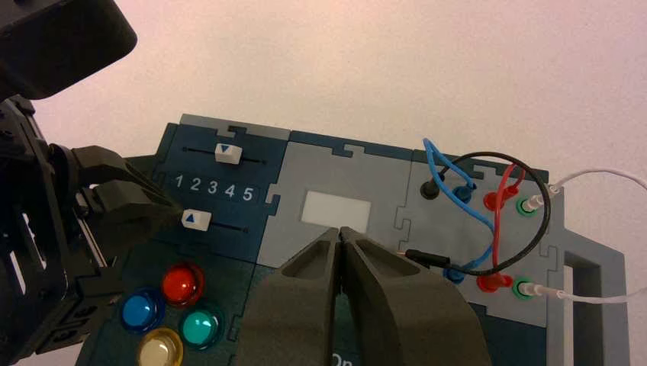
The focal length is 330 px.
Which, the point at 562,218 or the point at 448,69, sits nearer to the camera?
the point at 562,218

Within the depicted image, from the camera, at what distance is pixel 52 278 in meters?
0.12

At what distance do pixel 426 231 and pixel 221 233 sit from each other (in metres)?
0.15

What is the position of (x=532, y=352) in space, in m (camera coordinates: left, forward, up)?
(-0.134, 0.205, -0.110)

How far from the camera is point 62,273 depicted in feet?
0.39

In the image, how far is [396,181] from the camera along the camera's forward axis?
24.5cm

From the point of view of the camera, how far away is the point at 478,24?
0.38 meters

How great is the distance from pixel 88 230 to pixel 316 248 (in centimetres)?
11.9

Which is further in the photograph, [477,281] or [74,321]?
[477,281]

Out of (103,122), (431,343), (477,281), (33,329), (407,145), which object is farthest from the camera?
(103,122)

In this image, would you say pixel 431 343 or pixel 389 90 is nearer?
pixel 431 343

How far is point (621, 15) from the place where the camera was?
0.37m

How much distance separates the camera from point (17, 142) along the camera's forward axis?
139mm

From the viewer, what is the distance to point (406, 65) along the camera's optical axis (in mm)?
374

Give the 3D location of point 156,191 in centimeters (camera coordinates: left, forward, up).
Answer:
(11.2, 21.8, -0.7)

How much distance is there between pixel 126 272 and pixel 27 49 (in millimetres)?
186

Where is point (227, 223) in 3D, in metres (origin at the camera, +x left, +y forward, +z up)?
(0.072, 0.247, -0.033)

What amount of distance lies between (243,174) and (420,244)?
0.14 metres

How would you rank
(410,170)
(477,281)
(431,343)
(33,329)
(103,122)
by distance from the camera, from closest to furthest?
(431,343) → (33,329) → (477,281) → (410,170) → (103,122)

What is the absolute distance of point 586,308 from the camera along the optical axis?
22.3 cm

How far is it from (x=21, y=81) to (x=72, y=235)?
7.0cm

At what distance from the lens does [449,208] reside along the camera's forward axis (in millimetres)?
235

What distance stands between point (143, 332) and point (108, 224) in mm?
100
